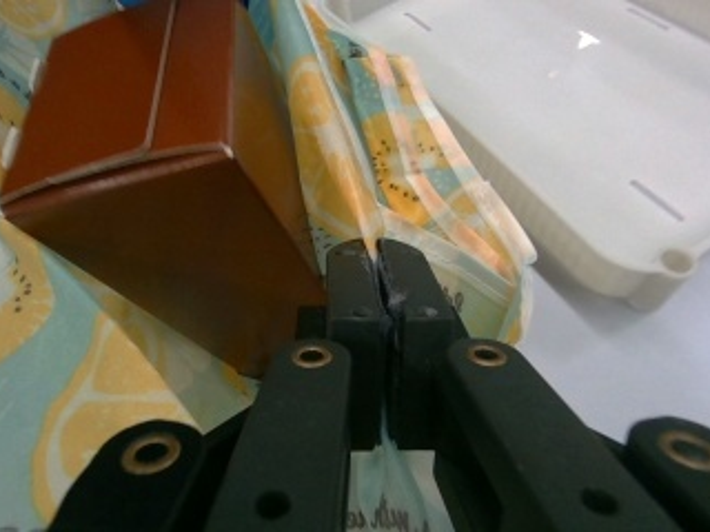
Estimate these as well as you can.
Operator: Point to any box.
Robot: (189, 213)
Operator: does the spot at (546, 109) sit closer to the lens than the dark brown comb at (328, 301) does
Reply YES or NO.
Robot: Not in this picture
